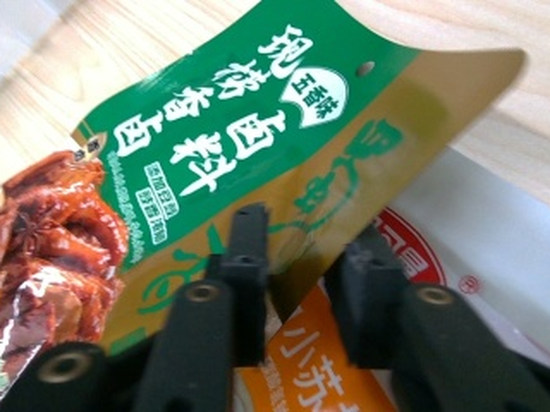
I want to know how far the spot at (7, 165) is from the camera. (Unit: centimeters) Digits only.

21

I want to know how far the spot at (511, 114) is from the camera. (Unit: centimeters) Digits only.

15

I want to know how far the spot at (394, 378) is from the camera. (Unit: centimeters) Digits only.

7

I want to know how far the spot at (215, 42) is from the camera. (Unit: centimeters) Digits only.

19

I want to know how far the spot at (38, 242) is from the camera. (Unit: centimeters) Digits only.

16

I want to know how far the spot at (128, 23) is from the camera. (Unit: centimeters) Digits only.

21

